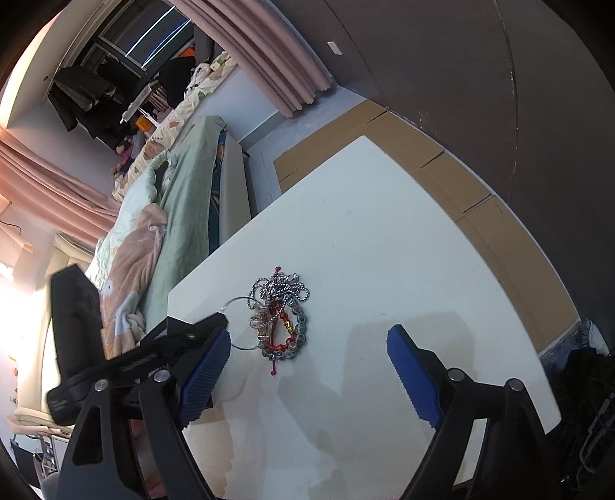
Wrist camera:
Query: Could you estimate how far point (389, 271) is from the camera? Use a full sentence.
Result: Relative to the camera, point (389, 271) sits at a depth of 19.1 cm.
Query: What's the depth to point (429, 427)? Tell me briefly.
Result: The scene depth at point (429, 427) is 12.0 cm.
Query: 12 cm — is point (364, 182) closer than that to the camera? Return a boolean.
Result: false
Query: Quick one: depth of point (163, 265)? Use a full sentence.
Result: From the viewpoint of this photo, point (163, 265) is 51.9 cm away.
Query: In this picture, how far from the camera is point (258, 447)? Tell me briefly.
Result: The depth of point (258, 447) is 18.4 cm.
